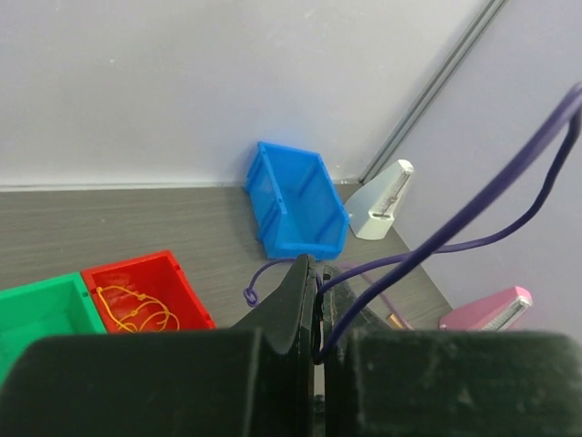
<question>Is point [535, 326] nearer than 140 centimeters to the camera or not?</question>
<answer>yep</answer>
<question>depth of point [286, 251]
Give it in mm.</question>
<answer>approx. 745 millimeters</answer>
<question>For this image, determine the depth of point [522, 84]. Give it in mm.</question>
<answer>approx. 792 millimeters</answer>
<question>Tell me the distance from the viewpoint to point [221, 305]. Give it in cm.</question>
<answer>approx. 66.0 centimeters</answer>
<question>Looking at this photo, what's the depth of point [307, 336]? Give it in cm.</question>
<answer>approx. 7.8 centimeters</answer>
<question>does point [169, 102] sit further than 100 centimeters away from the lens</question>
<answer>nope</answer>
